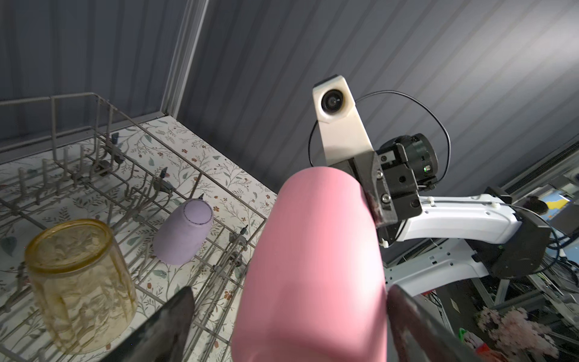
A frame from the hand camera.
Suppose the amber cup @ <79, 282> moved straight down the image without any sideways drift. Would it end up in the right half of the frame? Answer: No.
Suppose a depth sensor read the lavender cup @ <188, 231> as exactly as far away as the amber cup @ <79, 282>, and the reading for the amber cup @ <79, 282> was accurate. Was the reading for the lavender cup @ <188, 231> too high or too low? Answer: Too low.
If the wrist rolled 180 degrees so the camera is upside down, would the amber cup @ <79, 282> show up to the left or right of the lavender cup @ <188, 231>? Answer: Right.
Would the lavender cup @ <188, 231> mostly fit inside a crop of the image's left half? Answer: Yes.
